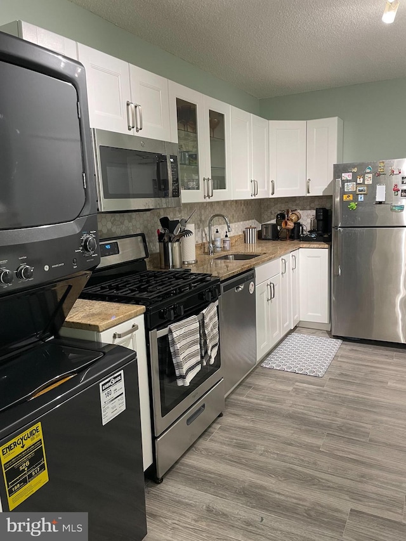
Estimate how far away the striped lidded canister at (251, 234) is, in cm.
456.2
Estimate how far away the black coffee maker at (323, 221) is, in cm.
452.3
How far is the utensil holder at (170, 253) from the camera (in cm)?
304.5
